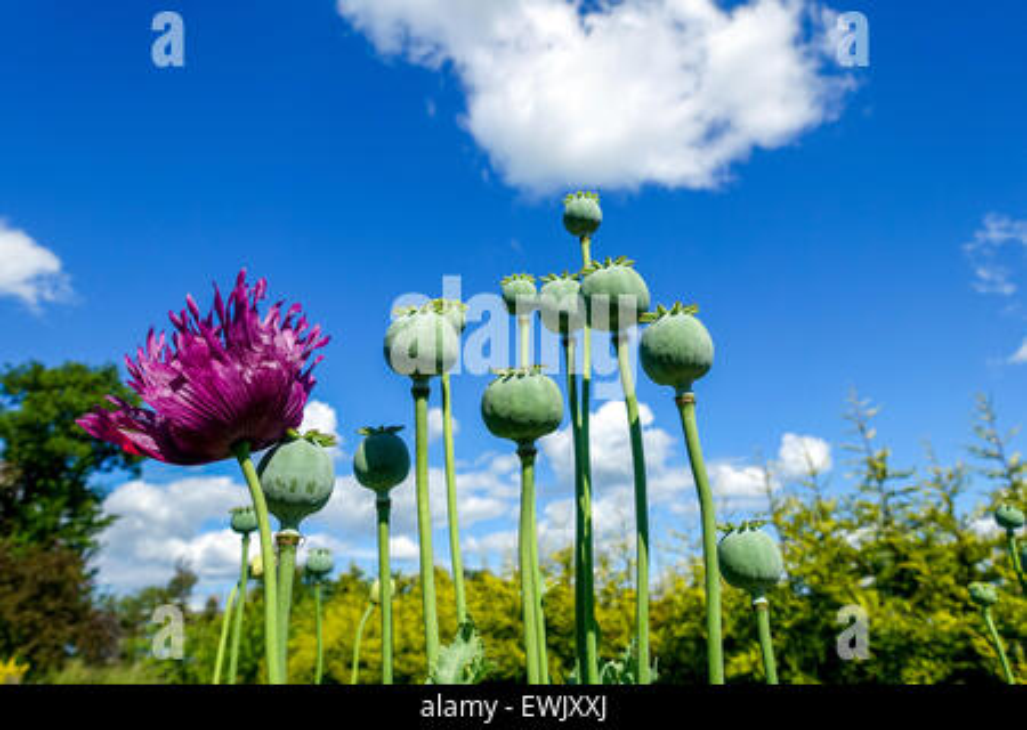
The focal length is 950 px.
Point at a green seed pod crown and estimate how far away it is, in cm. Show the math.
Pixel: (297, 477)
Endpoints: (284, 528), (311, 432)
Size in pixels = √((311 - 284)² + (528 - 432)²) = 100 px
Actual size ≈ 4.7 cm
Distance = focal length · actual size / size in pixels = 950 · 4.7 / 100 = 44.6 cm
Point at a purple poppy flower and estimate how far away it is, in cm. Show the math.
Pixel: (215, 382)
Endpoints: (94, 436), (318, 327)
Size in pixels = √((318 - 94)² + (436 - 327)²) = 249 px
Actual size ≈ 11.7 cm
Distance = focal length · actual size / size in pixels = 950 · 11.7 / 249 = 44.6 cm
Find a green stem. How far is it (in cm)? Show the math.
Pixel: (587, 496)
Endpoints: (583, 236), (592, 683)
Size in pixels = √((592 - 583)² + (683 - 236)²) = 447 px
Actual size ≈ 23.4 cm
Distance = focal length · actual size / size in pixels = 950 · 23.4 / 447 = 49.7 cm
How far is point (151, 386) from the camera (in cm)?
44.8
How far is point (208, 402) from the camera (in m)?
0.44
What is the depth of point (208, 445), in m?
0.45
